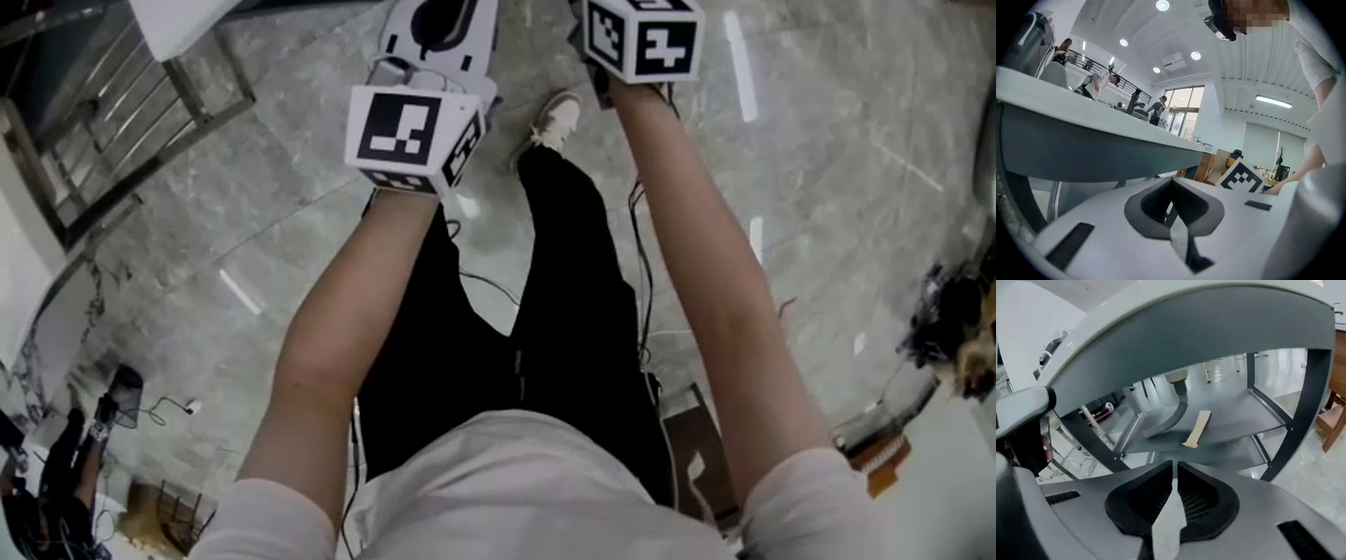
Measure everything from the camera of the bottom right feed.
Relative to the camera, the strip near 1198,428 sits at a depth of 37.7 cm.
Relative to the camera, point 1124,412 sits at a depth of 108.1 cm.
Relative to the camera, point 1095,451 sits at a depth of 31.0 cm.
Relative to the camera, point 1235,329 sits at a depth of 7.8 cm.
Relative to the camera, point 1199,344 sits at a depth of 9.5 cm.
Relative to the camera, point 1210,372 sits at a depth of 120.2 cm.
